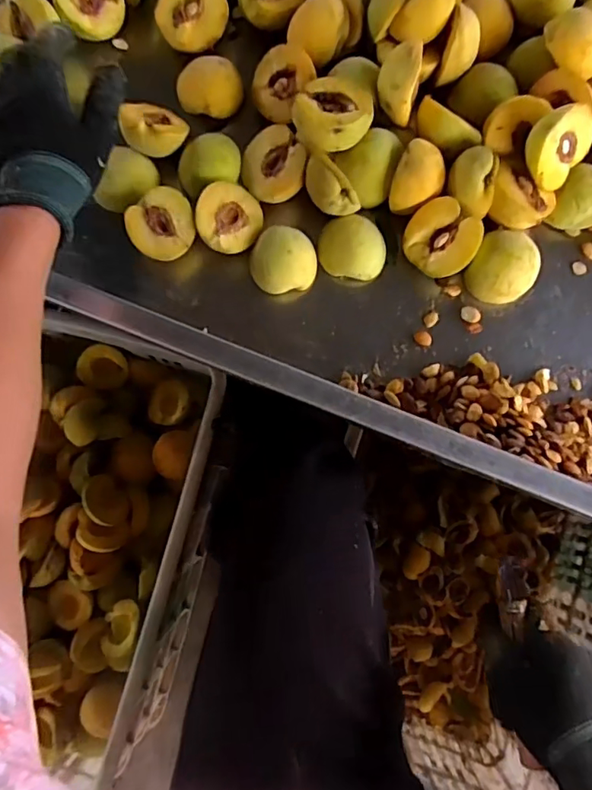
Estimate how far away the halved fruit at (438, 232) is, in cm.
45.5
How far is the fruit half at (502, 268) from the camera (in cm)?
45.5
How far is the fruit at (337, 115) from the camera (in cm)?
44.2
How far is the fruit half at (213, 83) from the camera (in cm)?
48.5
